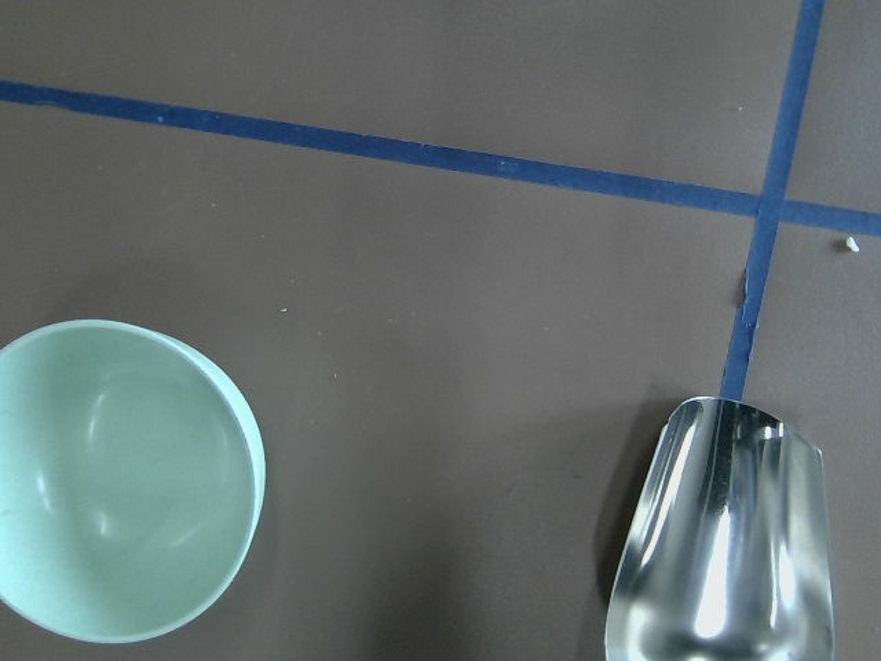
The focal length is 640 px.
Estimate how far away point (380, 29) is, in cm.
29.4
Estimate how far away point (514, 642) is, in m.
0.311
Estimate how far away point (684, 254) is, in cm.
29.2
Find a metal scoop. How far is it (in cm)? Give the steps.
Pixel: (724, 537)
Endpoints: (629, 529), (828, 529)
Span in pixels = 828 - 629 = 199 px
Physical span ~ 8.9 cm
Depth = focal length * physical span / span in pixels = 640 * 8.9 / 199 = 28.6 cm
